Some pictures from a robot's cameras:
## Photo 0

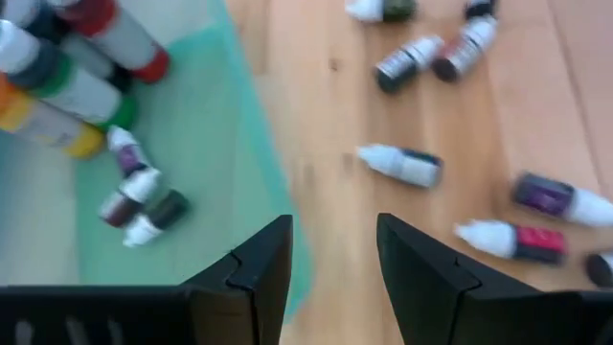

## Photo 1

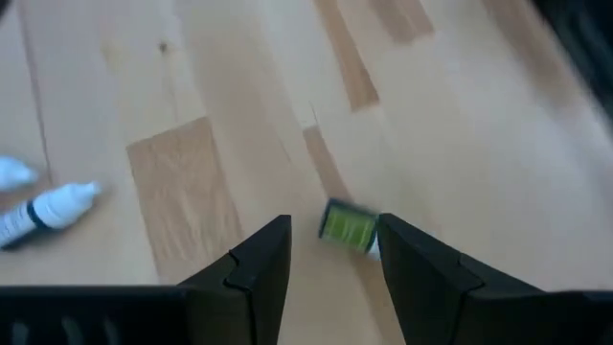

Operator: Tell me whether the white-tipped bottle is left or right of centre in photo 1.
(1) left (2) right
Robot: 1
